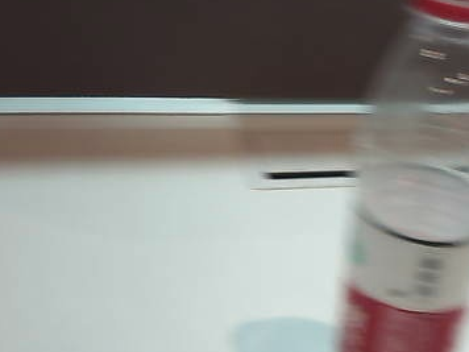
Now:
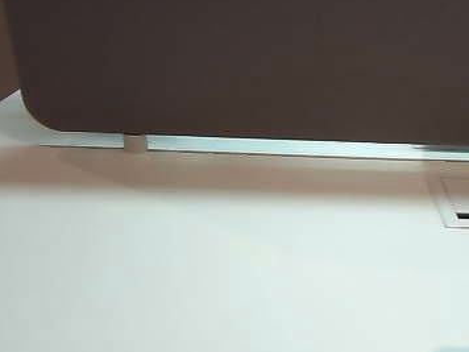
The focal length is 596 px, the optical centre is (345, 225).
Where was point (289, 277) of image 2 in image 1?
[79, 264]
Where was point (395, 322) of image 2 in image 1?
[197, 302]
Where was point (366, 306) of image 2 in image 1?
[167, 288]
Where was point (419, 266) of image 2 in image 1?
[226, 236]
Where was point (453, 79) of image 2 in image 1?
[256, 28]
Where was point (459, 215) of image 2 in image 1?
[270, 174]
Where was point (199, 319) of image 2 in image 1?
out of view
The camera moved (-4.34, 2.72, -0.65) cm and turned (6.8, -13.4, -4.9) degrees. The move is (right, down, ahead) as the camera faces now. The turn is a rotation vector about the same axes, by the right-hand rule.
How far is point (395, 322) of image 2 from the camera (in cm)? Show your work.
In image 1: (197, 302)
Lens distortion: small
Without the rotation = (197, 302) rotated by (-6.8, 13.4, 4.9) degrees = (329, 365)
Shift in x = 329 − 395 = -66 px
Pixels from centre = 329 − 345 = -16 px
Depth = (focal length × move right − pixels from centre × move ahead) ÷ shift = (596 × (-4.34) − (-16) × (-0.65)) ÷ (-66) = (-2586.64 − 10.4) ÷ (-66) = -2597.04 ÷ (-66) = 39.3 cm
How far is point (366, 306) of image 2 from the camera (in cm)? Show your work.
In image 1: (167, 288)
Lens distortion: small
Without the rotation = (167, 288) rotated by (-6.8, 13.4, 4.9) degrees = (302, 347)
Shift in x = 302 − 366 = -64 px
Pixels from centre = 302 − 345 = -43 px
Depth = (focal length × move right − pixels from centre × move ahead) ÷ shift = (596 × (-4.34) − (-43) × (-0.65)) ÷ (-64) = (-2586.64 − 27.95) ÷ (-64) = -2614.59 ÷ (-64) = 40.9 cm
